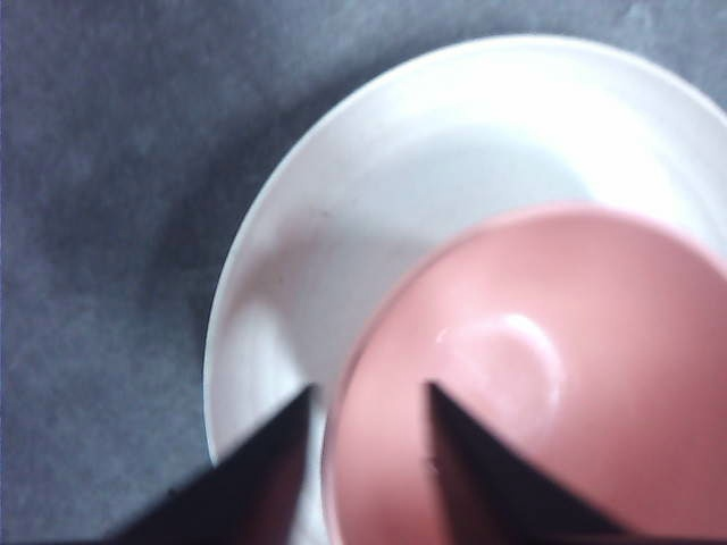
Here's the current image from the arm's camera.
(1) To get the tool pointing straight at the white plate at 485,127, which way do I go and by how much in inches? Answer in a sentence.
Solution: I'd say 1.5in to the right and 2.2in up.
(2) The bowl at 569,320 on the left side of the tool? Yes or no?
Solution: no
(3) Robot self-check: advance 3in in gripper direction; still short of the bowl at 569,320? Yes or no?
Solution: no
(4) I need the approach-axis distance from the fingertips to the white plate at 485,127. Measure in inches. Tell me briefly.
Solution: Approx. 3.0in.
